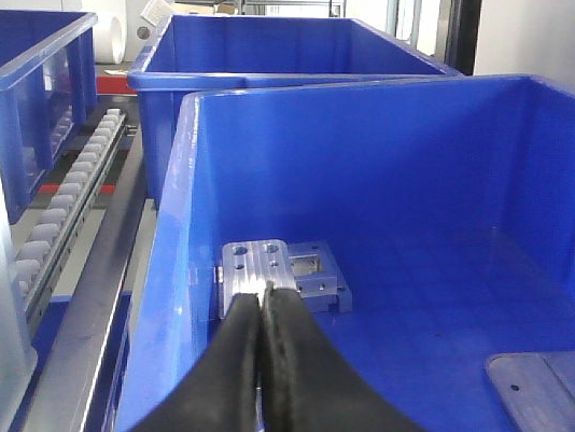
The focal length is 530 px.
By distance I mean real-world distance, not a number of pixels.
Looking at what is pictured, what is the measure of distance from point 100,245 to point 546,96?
461 mm

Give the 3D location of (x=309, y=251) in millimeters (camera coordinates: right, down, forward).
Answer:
(21, 34, 516)

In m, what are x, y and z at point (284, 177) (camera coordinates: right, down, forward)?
(-0.003, -0.039, 0.534)

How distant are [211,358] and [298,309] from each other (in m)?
0.023

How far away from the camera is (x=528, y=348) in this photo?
42.2 centimetres

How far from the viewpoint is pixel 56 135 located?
0.767 metres

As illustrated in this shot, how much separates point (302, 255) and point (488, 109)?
0.237m

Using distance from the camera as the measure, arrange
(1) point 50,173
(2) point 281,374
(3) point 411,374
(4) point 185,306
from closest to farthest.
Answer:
1. (2) point 281,374
2. (4) point 185,306
3. (3) point 411,374
4. (1) point 50,173

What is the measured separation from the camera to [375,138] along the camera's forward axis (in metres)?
0.534

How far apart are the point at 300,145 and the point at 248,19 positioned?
20.27 inches

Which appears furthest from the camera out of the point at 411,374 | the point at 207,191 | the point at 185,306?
the point at 207,191

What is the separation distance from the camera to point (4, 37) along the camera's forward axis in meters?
0.865

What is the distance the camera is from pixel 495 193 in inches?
22.61

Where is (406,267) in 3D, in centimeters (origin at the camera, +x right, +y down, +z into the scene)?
(11.4, 5.0, 52.5)

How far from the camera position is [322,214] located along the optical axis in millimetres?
558

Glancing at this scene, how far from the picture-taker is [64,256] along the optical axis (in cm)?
58.5

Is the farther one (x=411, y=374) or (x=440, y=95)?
(x=440, y=95)

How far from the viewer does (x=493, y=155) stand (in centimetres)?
55.8

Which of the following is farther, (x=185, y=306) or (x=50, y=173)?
(x=50, y=173)

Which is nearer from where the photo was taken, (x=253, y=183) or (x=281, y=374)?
(x=281, y=374)

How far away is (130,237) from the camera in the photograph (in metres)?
0.586

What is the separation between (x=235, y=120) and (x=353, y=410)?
0.443m

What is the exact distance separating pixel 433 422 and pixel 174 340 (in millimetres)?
213
